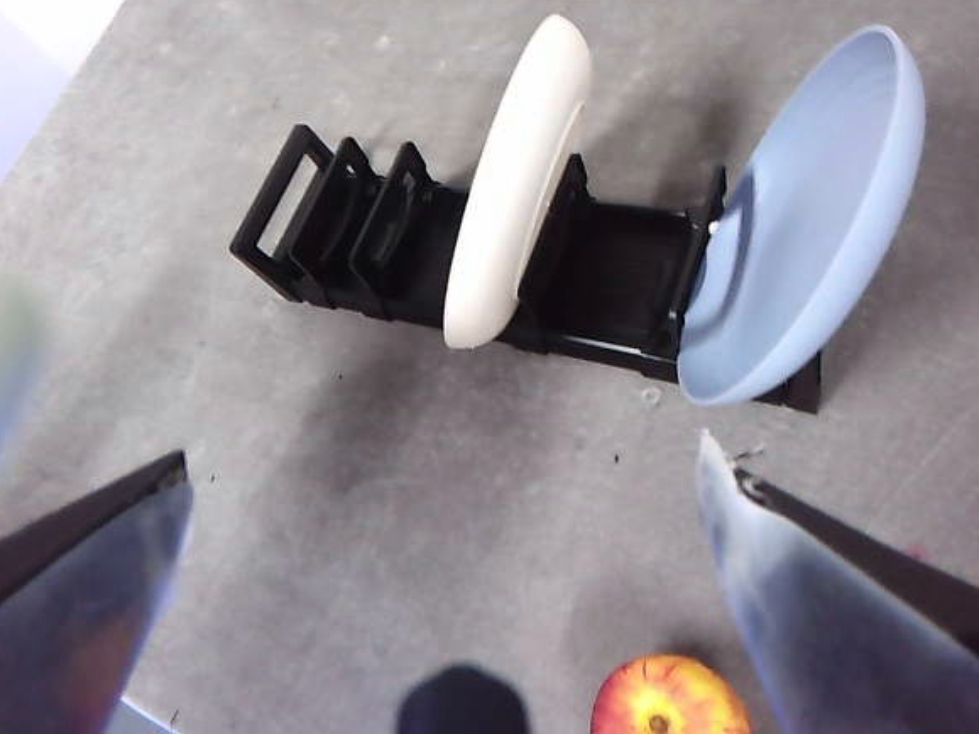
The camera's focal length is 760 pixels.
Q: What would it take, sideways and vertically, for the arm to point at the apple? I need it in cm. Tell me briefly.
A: 9.8 centimetres right and 20.7 centimetres down.
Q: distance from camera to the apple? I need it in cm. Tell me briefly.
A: Estimated at 34.2 centimetres.
